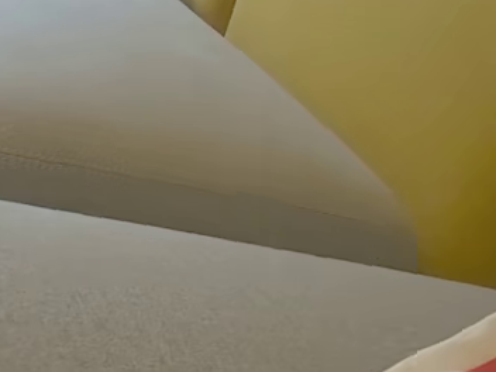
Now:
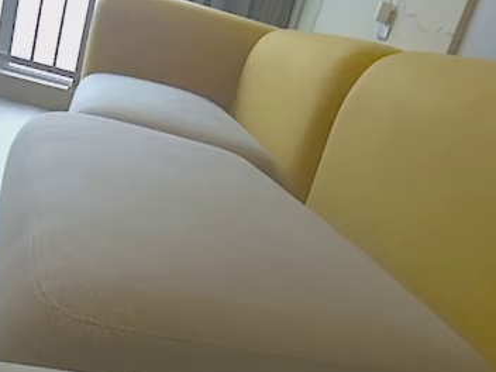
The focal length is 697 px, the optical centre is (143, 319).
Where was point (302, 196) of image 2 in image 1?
[219, 27]
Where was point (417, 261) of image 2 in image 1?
[334, 93]
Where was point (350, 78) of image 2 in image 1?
out of view
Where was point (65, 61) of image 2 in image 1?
out of view
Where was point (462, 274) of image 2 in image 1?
[379, 104]
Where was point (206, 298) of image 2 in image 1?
[104, 118]
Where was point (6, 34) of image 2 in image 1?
out of view
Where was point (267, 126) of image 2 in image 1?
out of view
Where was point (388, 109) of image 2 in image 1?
out of view
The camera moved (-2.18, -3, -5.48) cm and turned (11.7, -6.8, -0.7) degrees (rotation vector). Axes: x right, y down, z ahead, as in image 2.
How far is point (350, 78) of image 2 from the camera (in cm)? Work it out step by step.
In image 1: out of view, so can't triangulate
Estimated depth ≈ 171.0 cm
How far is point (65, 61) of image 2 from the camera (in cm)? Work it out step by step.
In image 1: out of view, so can't triangulate
Estimated depth ≈ 362.1 cm
